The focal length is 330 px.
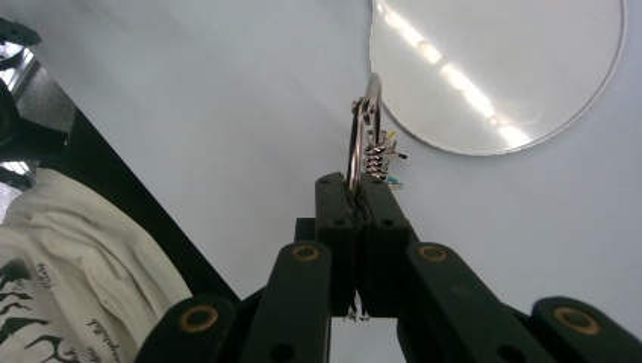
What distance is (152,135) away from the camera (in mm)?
328

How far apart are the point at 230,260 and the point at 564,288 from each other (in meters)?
0.287

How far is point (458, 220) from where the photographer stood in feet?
0.875

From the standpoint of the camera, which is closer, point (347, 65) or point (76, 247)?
point (347, 65)

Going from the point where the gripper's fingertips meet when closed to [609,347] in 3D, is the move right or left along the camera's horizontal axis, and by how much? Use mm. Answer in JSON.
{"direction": "right", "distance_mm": 35}

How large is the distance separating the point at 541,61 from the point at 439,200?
122mm

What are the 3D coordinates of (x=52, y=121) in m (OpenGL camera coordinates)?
(-1.068, 0.242, -1.301)

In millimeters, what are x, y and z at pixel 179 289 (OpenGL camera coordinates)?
(-180, -138, -420)

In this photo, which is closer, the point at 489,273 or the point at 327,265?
the point at 327,265

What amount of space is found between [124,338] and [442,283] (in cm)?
46.3

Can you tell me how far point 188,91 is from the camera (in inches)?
12.28

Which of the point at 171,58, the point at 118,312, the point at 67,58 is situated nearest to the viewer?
the point at 171,58

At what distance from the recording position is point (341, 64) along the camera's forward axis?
0.273 m

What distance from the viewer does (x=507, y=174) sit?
0.254 m

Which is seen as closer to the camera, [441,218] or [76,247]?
[441,218]

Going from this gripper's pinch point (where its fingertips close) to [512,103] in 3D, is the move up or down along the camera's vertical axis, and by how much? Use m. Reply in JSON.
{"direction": "up", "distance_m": 0.065}

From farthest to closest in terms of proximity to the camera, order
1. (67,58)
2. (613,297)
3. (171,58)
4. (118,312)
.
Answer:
(118,312), (67,58), (171,58), (613,297)

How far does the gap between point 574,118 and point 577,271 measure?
0.118 meters

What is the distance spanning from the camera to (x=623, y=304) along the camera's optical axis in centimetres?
24.7

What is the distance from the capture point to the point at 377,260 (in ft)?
0.266

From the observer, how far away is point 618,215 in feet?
0.787

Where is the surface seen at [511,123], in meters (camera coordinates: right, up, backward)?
(0.139, 0.043, -0.237)

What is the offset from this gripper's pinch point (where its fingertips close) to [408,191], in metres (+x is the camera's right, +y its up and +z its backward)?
(0.064, 0.001, -0.161)

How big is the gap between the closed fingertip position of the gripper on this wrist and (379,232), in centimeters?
3.3

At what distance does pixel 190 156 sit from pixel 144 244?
0.578 feet

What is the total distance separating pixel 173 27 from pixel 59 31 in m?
0.135

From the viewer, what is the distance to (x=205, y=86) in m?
0.307
